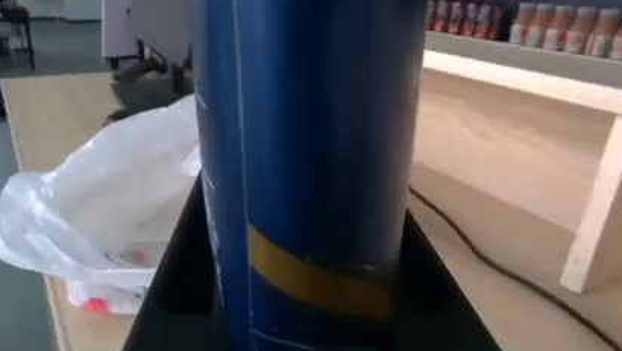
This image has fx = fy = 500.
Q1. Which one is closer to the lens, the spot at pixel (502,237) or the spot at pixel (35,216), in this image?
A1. spot at pixel (35,216)

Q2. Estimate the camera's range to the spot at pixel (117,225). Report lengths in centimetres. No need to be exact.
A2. 45

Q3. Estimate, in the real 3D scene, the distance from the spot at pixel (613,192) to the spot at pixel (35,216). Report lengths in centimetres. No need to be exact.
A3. 49

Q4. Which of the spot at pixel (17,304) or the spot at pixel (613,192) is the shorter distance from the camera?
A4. spot at pixel (613,192)

